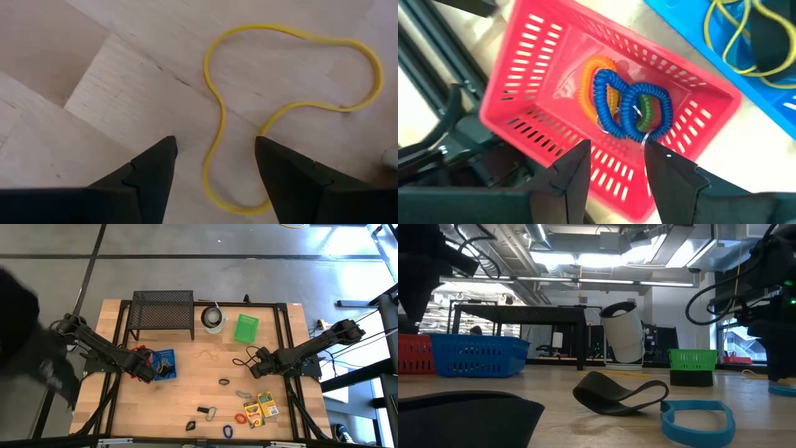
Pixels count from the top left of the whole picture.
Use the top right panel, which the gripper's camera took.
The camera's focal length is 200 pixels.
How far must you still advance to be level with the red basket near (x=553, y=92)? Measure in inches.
That'd be 4.0 in.
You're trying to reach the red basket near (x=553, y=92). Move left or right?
It's left for the red basket near (x=553, y=92).
